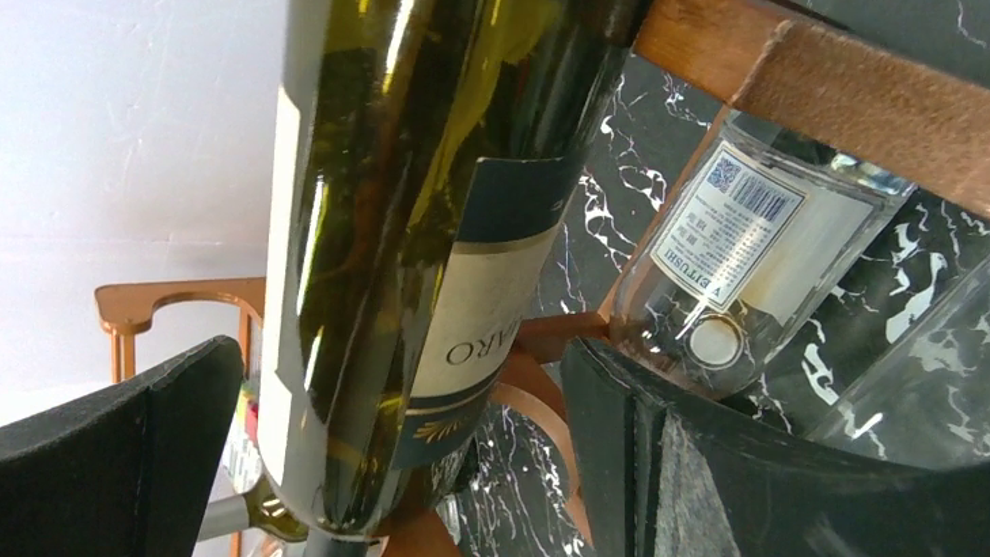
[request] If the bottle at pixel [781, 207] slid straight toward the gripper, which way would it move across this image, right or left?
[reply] left
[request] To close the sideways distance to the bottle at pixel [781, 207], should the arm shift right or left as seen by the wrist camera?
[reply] right
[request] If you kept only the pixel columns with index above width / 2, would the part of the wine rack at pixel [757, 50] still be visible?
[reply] yes
